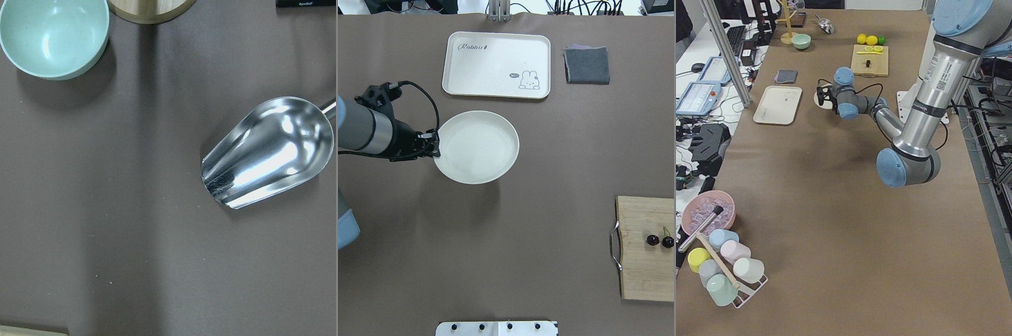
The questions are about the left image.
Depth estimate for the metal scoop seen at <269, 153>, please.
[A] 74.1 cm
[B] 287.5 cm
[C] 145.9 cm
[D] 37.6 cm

[D]

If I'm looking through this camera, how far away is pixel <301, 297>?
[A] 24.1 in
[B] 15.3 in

[B]

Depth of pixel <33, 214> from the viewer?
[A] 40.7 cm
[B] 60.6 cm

[A]

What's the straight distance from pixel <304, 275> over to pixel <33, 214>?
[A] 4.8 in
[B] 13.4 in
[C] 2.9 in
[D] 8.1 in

[B]

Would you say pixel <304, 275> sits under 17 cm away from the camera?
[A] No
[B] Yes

[A]

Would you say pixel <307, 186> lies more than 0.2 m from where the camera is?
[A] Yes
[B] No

[A]

